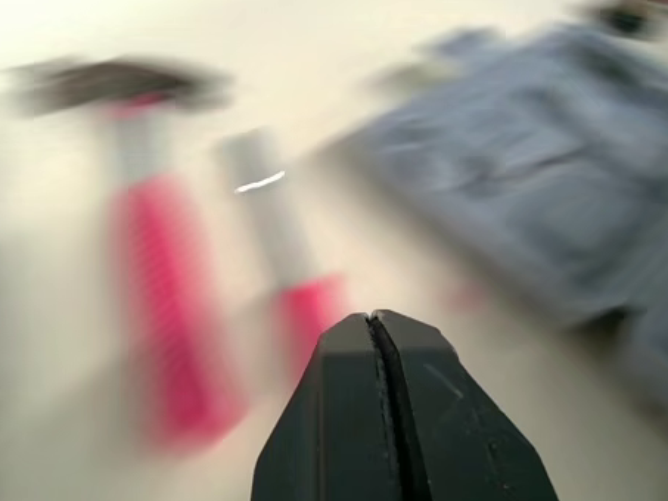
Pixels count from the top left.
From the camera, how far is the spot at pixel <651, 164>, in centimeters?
27.7 centimeters.
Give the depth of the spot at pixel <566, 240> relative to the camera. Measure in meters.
0.229 meters.
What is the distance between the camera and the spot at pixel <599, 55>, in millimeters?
341 millimeters.
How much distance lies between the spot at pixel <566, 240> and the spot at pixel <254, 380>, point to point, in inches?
5.3 inches.
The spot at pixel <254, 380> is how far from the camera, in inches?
6.7 inches.
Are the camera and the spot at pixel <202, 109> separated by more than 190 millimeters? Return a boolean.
True
